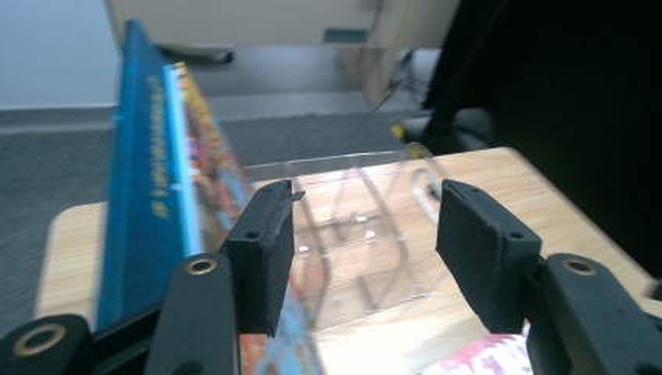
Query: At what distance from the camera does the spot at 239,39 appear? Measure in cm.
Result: The depth is 139 cm.
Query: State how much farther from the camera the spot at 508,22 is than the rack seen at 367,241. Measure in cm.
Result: Approximately 88 cm.
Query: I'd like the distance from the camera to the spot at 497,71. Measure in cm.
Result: 154 cm.
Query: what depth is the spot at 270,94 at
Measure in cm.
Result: About 177 cm from the camera.
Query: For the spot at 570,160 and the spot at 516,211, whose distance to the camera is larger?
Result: The farther one is the spot at 570,160.
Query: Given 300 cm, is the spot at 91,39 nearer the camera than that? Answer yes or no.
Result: yes
